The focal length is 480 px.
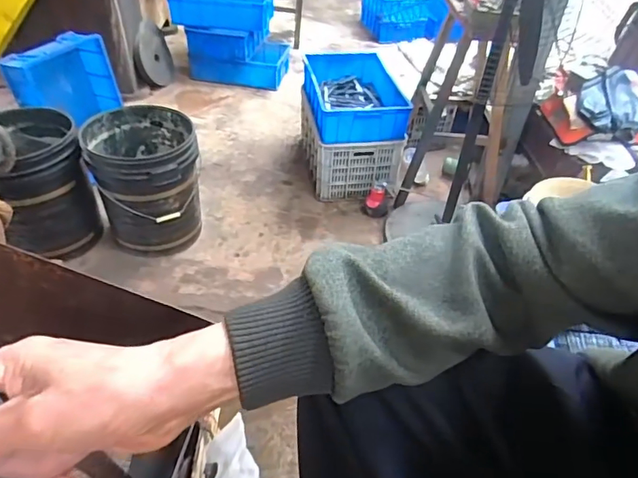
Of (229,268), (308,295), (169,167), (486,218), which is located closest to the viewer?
(308,295)

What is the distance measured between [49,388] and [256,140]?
7.648 feet

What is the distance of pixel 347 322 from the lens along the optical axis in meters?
0.285

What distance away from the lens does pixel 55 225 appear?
1694 mm

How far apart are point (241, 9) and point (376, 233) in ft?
5.022

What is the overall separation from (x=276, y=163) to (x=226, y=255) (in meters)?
0.681

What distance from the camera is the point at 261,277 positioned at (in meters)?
1.750

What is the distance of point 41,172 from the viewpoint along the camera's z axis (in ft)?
5.118

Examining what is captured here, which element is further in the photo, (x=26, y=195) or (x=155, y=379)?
(x=26, y=195)

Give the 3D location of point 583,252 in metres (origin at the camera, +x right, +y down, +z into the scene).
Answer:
(0.152, 0.008, 0.270)

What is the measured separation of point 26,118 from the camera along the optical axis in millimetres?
1735

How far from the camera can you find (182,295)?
1626mm

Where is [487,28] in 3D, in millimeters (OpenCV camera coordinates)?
(537, -669, 1510)

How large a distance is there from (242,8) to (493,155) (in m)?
1.600

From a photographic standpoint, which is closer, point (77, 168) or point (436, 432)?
point (436, 432)

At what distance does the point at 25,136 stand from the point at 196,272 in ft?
2.584

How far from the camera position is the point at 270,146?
2.470 metres

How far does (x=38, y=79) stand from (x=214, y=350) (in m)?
1.997

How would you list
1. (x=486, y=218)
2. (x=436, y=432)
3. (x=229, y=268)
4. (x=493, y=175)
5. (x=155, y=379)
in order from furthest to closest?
(x=493, y=175) → (x=229, y=268) → (x=436, y=432) → (x=486, y=218) → (x=155, y=379)

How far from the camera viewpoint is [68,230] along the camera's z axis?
1.731 meters

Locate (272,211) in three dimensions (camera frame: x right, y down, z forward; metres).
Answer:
(-0.196, -0.117, 2.062)

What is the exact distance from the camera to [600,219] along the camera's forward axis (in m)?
0.270
